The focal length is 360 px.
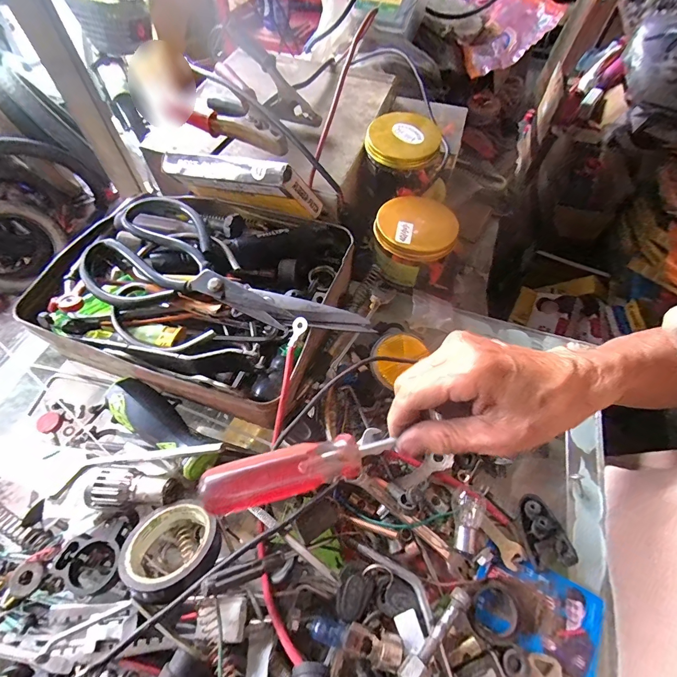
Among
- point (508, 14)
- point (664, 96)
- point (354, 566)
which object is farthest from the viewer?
point (664, 96)

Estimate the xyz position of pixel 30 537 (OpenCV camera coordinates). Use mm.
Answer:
(-221, 143, 255)

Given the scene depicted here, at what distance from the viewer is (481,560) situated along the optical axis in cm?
25.1

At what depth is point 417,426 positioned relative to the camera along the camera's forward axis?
22.3cm

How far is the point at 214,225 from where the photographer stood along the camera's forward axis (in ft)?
1.217

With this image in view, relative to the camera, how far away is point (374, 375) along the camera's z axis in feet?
1.008

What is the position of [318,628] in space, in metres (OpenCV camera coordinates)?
(-0.012, 0.182, 0.223)

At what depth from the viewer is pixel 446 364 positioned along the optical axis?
8.26 inches

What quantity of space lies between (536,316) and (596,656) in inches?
43.48

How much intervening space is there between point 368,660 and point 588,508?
209mm

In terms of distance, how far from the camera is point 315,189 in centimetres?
36.6

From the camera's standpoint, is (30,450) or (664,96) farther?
(664,96)

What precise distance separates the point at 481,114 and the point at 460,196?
19.7 centimetres

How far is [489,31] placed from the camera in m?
0.707

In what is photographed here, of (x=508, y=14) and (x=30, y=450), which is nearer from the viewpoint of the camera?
(x=30, y=450)

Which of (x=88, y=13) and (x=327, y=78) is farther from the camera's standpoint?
(x=88, y=13)

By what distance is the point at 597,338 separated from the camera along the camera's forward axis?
43.14 inches

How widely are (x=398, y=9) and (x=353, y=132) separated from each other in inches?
15.12

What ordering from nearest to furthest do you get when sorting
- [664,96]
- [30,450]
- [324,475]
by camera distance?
1. [324,475]
2. [30,450]
3. [664,96]

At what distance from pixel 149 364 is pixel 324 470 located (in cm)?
16.3

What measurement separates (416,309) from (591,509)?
0.225m

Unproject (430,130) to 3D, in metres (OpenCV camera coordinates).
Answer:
(0.101, -0.228, 0.391)

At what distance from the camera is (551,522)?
26.4 centimetres
